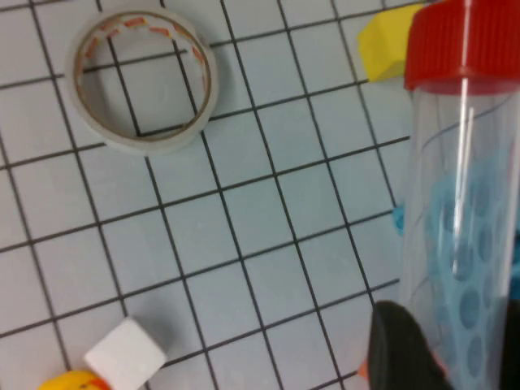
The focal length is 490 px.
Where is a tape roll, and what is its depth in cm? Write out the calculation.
Location: (118, 20)
Edge pixels: (65, 75), (218, 86)
Size in the image = sqrt((218 - 65)^2 + (86 - 75)^2) = 153 px
True size ≈ 10.6 cm
Depth = focal length * true size / size in the image = 490 * 10.6 / 153 = 33.9 cm
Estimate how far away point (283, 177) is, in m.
0.375
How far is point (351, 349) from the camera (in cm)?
35.9
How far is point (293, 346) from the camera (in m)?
0.348
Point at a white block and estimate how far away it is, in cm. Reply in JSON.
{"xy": [127, 357], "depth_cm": 29.4}
